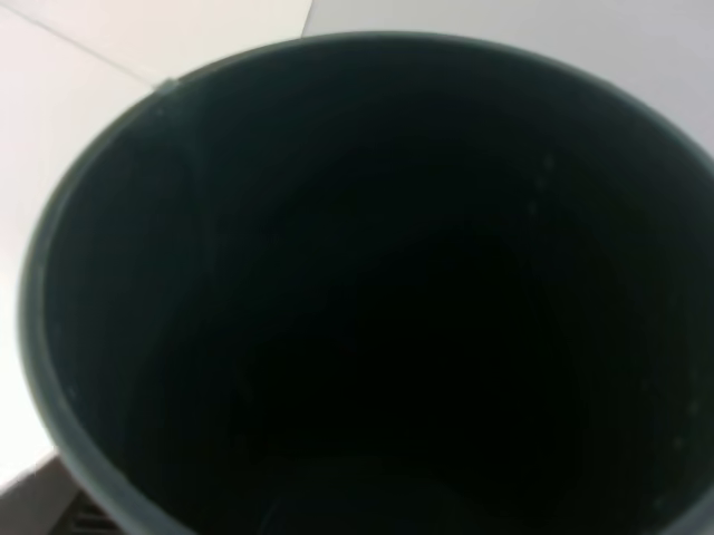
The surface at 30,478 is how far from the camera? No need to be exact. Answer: I'd estimate 3 in.
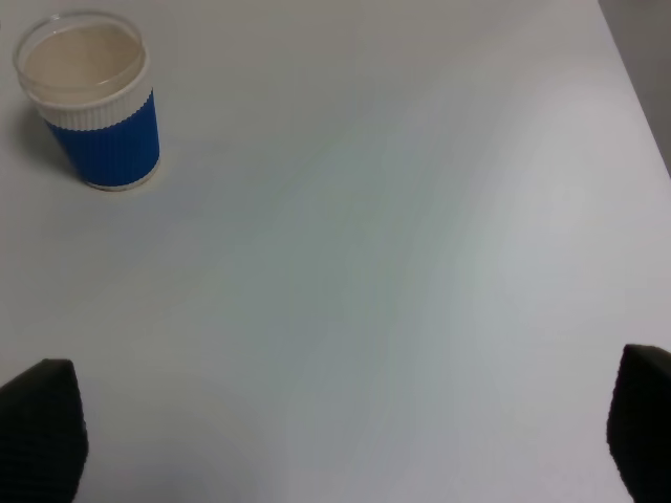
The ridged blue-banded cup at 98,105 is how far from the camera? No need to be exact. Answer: I'd estimate 14 in.
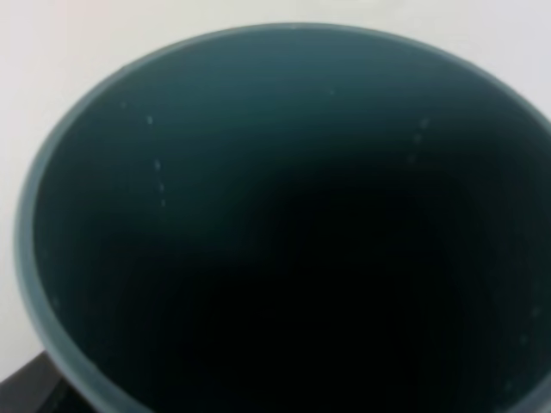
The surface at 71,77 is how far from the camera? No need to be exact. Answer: I'd estimate 10 in.
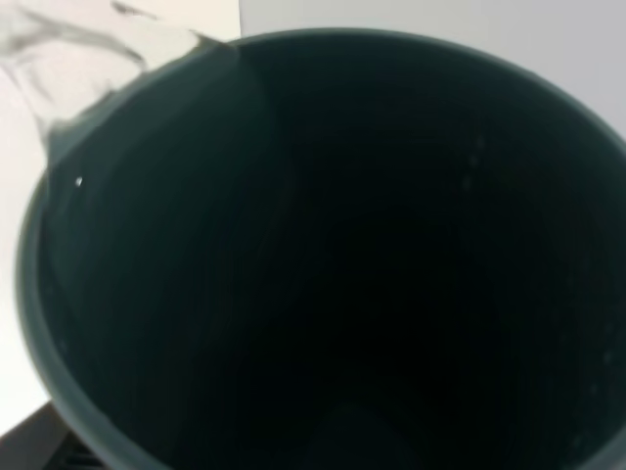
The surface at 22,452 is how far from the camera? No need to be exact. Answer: I'd estimate 3 in.
